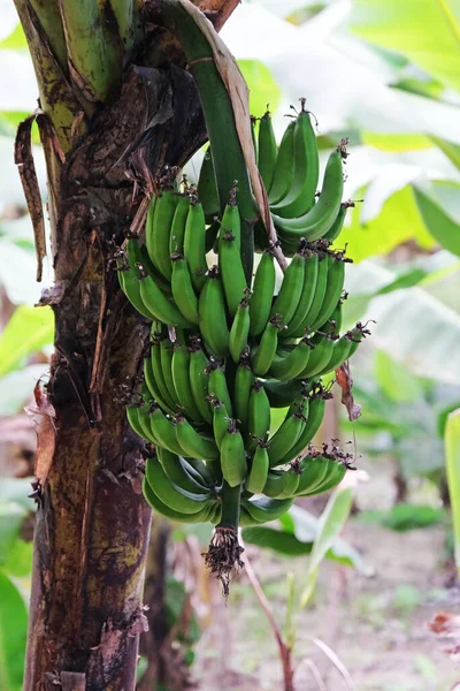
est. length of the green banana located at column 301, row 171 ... 0.19 m.
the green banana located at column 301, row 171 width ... 0.04 m.
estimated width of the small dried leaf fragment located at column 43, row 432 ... 0.03 m.
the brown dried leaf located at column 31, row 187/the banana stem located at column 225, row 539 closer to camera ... The banana stem.
